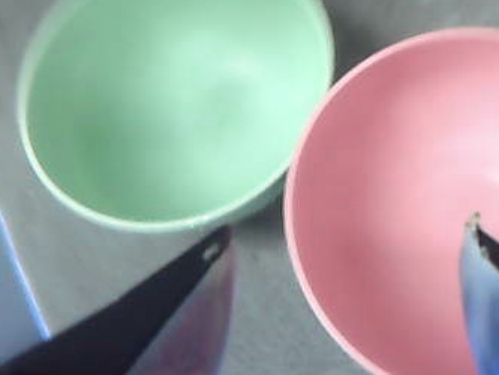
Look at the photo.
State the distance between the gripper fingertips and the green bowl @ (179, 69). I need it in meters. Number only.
0.265
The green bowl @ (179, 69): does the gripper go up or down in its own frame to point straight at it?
down
